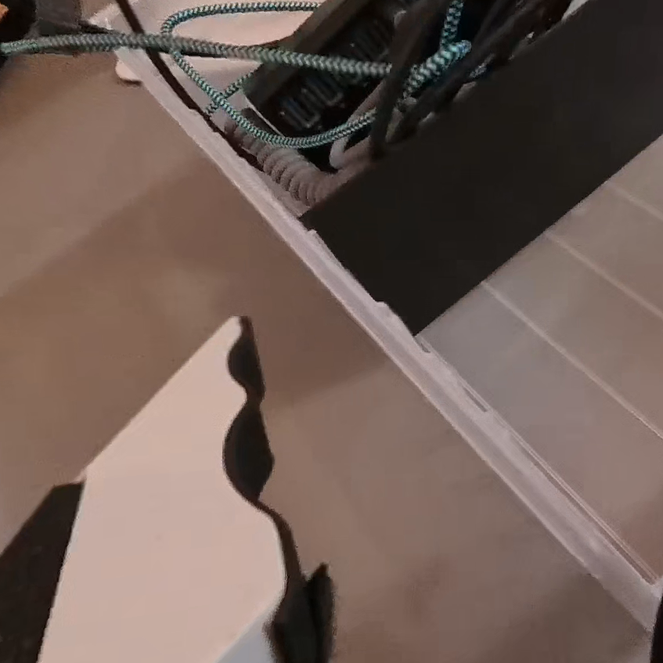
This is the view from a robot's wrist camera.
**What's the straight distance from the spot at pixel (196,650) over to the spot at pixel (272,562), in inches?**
0.5in

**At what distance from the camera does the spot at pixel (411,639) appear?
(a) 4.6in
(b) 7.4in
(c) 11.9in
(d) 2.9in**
(b) 7.4in

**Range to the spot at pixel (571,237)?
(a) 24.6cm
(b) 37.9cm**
(a) 24.6cm

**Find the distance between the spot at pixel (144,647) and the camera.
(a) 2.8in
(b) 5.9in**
(a) 2.8in

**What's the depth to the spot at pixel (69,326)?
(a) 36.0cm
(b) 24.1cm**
(a) 36.0cm

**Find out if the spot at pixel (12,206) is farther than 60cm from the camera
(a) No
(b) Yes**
(a) No

